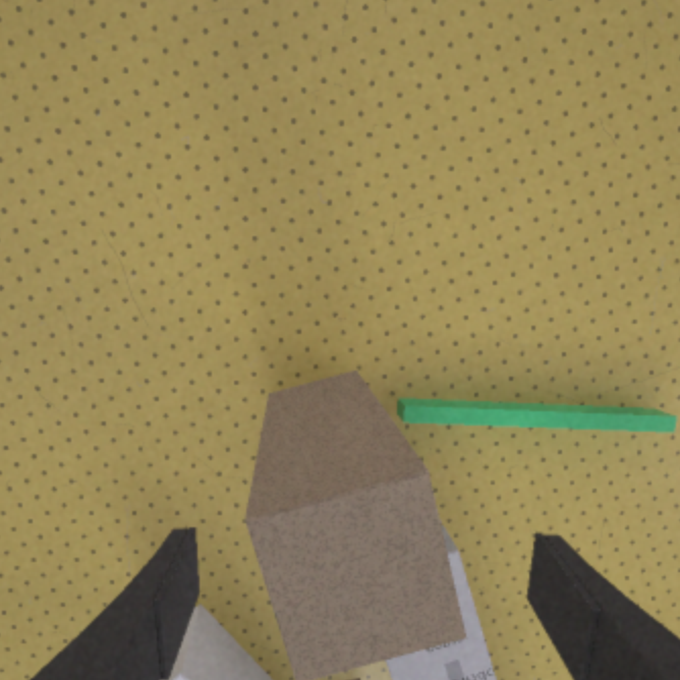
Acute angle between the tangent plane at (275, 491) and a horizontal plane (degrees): 90
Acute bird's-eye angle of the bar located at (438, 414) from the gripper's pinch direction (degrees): 3
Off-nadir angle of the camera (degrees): 10
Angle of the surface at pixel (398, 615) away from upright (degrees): 90
